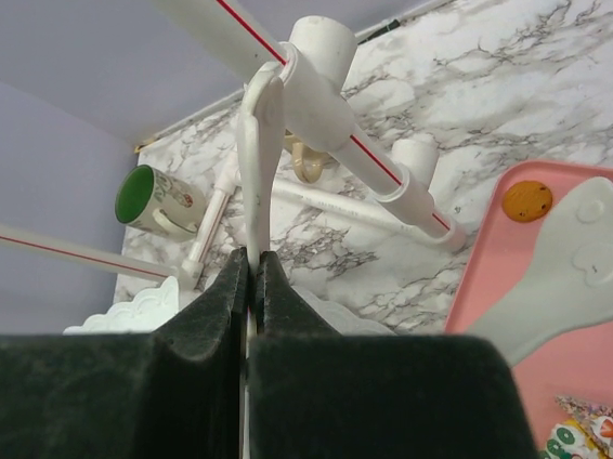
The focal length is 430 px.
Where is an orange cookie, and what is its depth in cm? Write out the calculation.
Position in the image: (526, 202)
Opposite edges: (527, 181), (527, 221)
Apparent size = 221 - 181 = 40 px
Actual size ~ 4.0 cm
Depth = focal length * actual size / apparent size = 430 * 4.0 / 40 = 43.0 cm
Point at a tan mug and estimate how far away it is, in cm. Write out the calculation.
Position in the image: (158, 204)
Opposite edges: (149, 231), (170, 177)
Apparent size = sqrt((170 - 149)**2 + (231 - 177)**2) = 58 px
Actual size ~ 9.3 cm
Depth = focal length * actual size / apparent size = 430 * 9.3 / 58 = 68.9 cm
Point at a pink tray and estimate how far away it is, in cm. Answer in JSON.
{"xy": [577, 365], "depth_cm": 34.9}
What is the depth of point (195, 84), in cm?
77.9
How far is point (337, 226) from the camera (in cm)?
55.0
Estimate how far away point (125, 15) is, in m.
0.630
